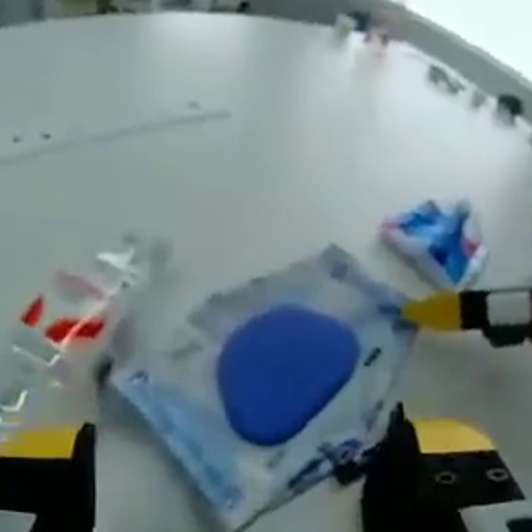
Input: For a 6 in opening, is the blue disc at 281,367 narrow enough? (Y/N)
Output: Y.
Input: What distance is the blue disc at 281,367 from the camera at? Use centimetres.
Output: It's 23.5 cm away.
